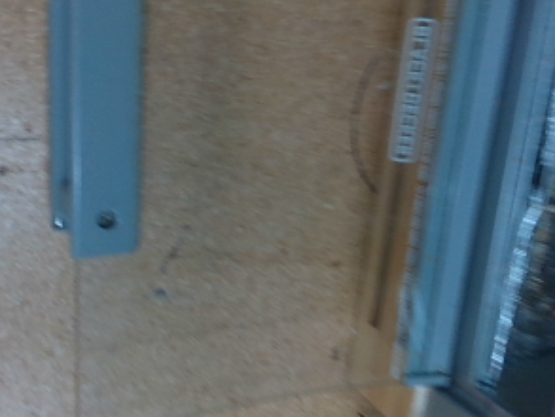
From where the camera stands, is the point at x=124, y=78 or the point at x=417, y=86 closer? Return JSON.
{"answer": "point at x=124, y=78"}

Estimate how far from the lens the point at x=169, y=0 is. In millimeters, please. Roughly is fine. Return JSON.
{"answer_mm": 255}

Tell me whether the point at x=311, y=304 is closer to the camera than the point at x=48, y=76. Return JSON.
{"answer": false}

